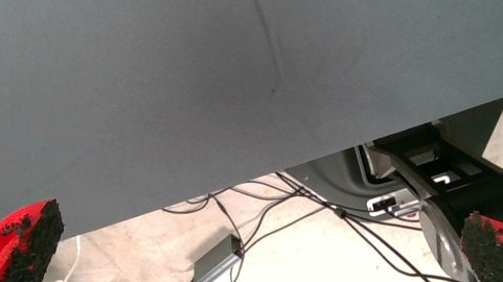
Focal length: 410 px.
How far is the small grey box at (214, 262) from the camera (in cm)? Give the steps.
Physical size ~ 23.6 cm
Edge pixels: (193, 280), (239, 242)
Size in pixels = sqrt((239 - 193)**2 + (280 - 242)**2) = 60 px
Distance = focal length * physical size / size in pixels = 410 * 23.6 / 60 = 161.3 cm
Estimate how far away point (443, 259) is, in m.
0.597
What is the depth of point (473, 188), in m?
0.584
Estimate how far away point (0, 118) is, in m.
0.280
